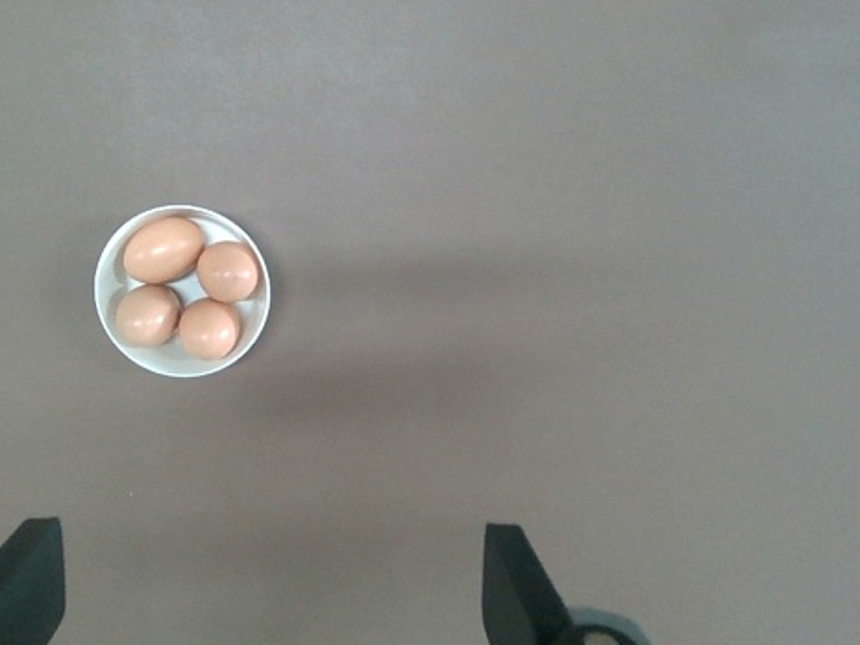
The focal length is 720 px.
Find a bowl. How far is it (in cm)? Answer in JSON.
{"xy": [169, 359], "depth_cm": 49.9}
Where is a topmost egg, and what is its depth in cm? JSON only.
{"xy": [161, 254], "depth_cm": 48.8}
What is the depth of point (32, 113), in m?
0.51
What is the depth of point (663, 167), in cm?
52.3
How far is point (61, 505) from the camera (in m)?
0.56
